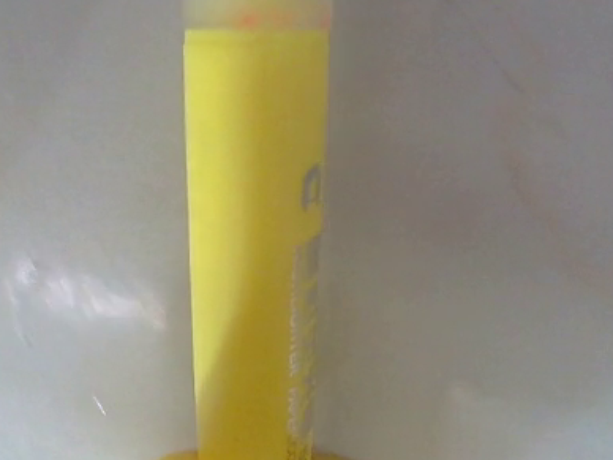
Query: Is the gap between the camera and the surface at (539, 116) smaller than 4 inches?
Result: Yes.
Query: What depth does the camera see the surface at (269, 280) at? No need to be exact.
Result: I'd say 3 inches.
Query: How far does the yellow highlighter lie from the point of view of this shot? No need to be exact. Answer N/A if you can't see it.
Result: I'd estimate 3 inches.
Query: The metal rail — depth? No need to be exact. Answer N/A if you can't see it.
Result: N/A
